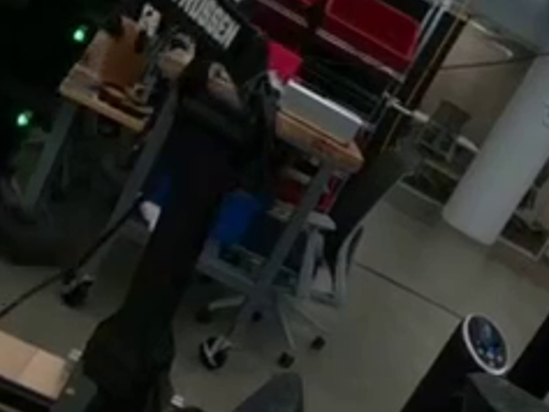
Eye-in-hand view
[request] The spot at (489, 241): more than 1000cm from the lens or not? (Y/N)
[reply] N
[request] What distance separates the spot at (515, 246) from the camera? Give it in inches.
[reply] 219.6in
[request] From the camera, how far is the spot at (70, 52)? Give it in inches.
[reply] 17.4in
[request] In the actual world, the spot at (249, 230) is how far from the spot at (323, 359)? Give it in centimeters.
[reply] 77.0cm
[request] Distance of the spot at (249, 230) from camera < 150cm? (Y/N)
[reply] N
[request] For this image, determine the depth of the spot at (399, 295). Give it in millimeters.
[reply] 4910mm
